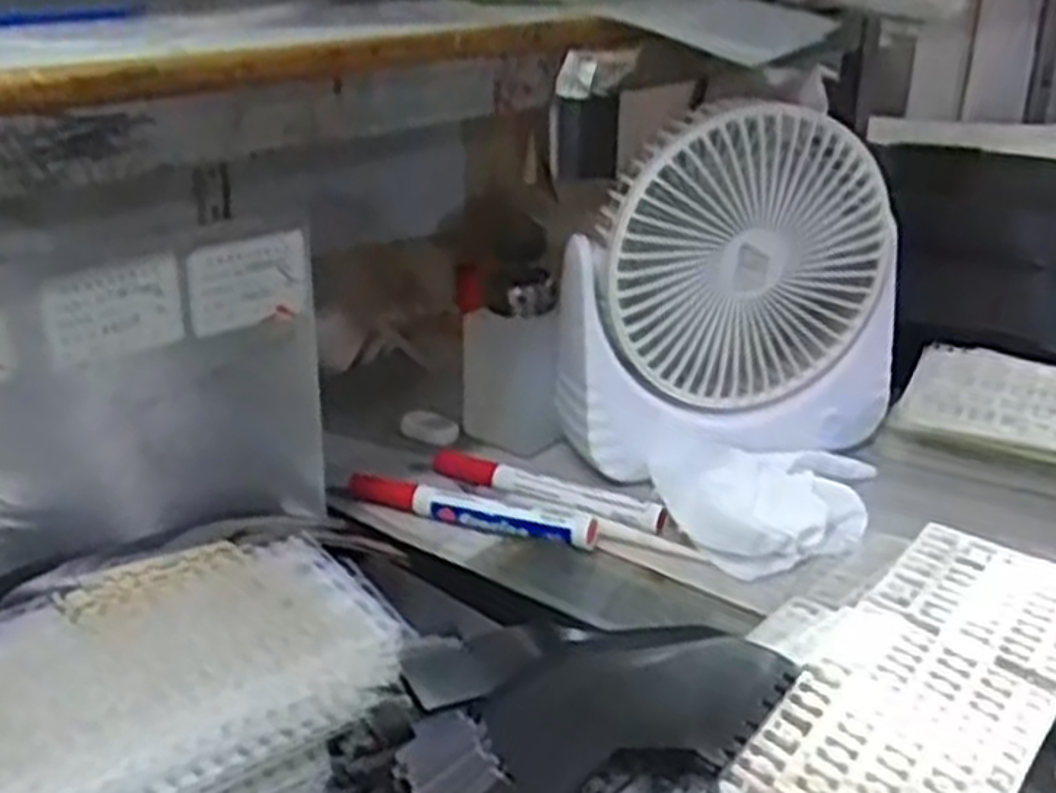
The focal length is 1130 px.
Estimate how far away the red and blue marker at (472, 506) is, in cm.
59.8
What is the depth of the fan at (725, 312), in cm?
61.3
